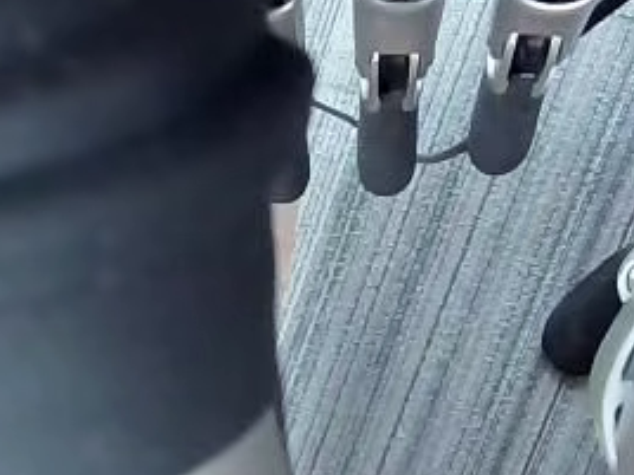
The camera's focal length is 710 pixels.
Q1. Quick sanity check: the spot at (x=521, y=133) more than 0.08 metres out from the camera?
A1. yes

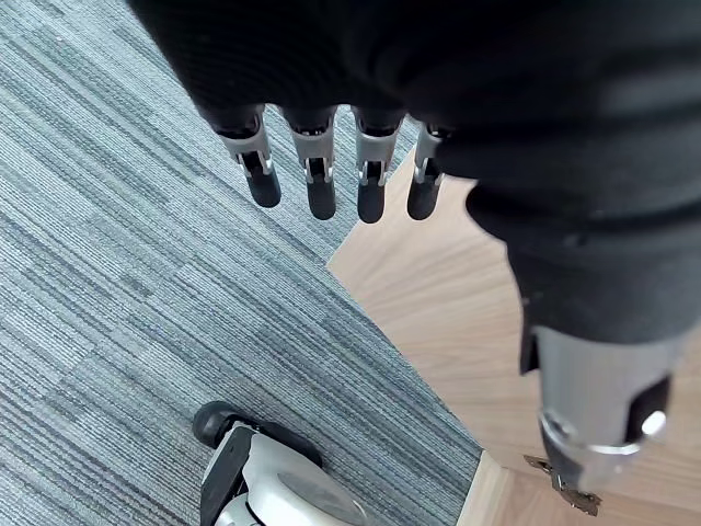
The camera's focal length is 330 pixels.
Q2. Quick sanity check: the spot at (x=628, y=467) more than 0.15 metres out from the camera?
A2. yes

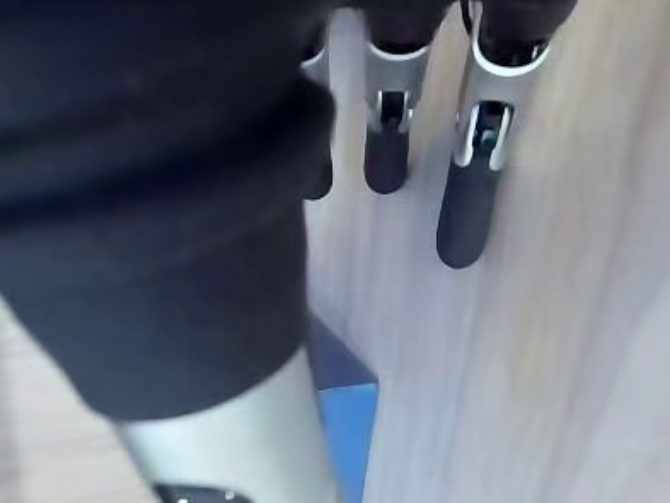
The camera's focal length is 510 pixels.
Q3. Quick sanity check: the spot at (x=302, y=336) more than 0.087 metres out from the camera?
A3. no

